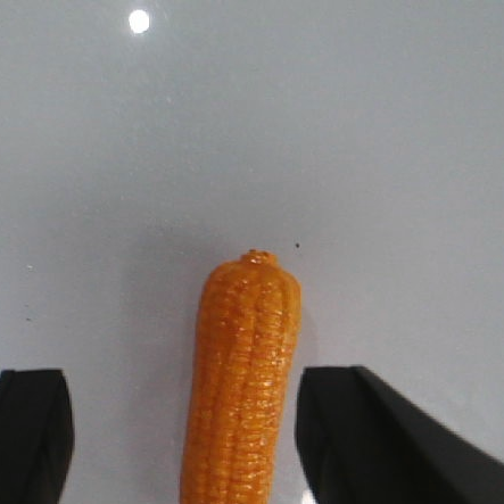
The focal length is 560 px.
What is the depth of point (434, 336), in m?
0.261
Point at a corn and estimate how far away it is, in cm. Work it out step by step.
Position in the image: (248, 321)
Endpoints: (191, 394), (282, 404)
Apparent size = sqrt((282 - 191)**2 + (404 - 394)**2) = 92 px
True size ~ 3.7 cm
Depth = focal length * true size / apparent size = 560 * 3.7 / 92 = 22.5 cm
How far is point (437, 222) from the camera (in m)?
0.265
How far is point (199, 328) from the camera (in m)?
0.238
